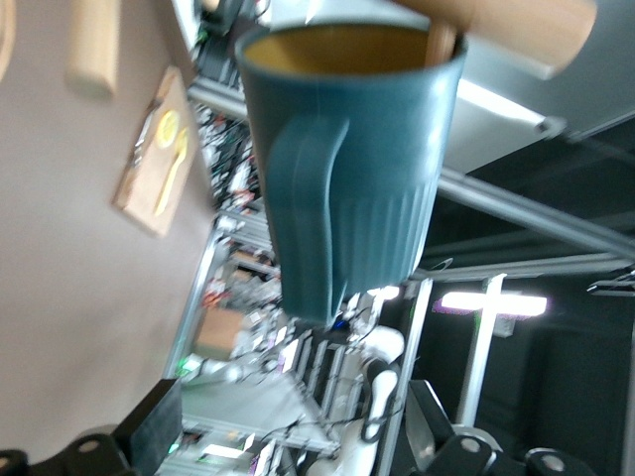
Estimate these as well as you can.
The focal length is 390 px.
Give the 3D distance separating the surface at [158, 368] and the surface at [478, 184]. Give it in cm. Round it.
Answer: approximately 144 centimetres
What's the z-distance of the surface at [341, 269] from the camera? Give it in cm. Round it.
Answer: approximately 17 centimetres
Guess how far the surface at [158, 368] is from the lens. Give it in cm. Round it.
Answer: approximately 161 centimetres
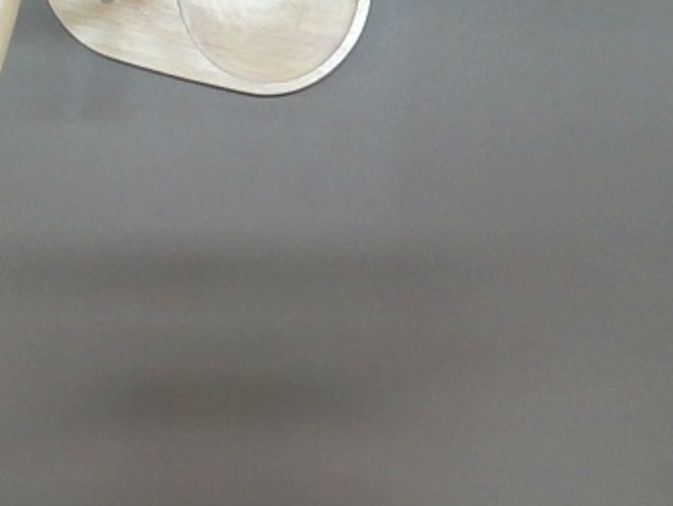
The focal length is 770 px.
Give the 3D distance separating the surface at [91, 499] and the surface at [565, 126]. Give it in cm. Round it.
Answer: approximately 45 centimetres
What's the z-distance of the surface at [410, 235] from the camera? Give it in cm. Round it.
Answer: approximately 56 centimetres
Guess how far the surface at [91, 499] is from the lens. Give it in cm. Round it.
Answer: approximately 57 centimetres
